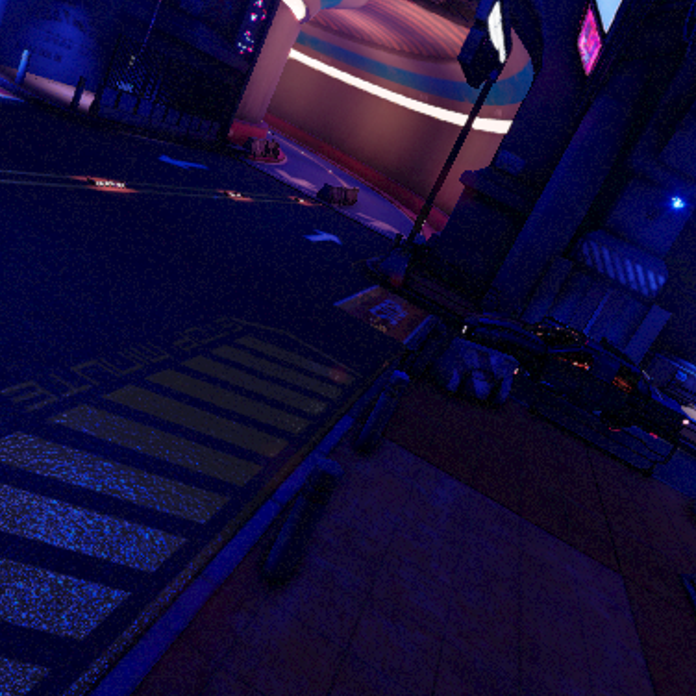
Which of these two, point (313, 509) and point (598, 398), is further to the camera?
point (598, 398)

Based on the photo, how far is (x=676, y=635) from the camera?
6.68 m

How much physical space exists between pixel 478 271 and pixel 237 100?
1537cm

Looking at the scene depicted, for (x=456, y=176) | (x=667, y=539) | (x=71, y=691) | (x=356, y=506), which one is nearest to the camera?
(x=71, y=691)

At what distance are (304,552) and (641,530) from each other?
6.21 meters

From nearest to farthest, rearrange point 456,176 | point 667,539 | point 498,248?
point 667,539 < point 498,248 < point 456,176

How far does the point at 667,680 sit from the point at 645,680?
351 millimetres

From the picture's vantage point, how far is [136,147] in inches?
758

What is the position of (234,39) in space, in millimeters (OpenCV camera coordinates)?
(-5021, -13772, 25949)

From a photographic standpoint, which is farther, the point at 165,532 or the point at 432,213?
the point at 432,213

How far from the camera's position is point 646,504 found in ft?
33.1

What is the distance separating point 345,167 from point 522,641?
5700 cm

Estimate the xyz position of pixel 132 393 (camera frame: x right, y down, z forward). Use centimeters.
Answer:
(-232, 47, 655)

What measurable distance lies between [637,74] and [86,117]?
60.4 ft

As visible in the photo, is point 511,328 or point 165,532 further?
point 511,328

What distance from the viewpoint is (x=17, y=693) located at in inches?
136

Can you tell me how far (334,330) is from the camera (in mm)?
11564

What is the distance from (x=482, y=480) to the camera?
8034 millimetres

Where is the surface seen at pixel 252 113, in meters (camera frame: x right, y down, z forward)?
(-5.42, -13.53, 33.67)

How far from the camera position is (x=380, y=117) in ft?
185

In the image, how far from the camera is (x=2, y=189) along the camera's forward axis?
10.3 metres

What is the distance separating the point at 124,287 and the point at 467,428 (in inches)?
225

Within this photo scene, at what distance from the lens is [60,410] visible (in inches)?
227
